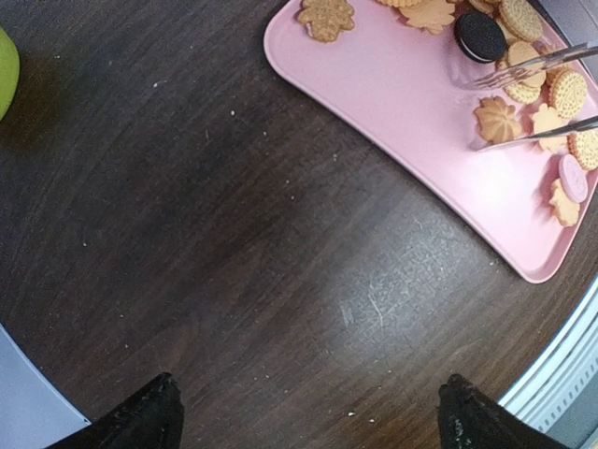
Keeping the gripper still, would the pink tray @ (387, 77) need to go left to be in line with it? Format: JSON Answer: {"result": true}
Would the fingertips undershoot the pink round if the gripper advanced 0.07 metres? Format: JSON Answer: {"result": true}
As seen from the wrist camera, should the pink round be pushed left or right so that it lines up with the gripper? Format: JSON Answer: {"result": "left"}
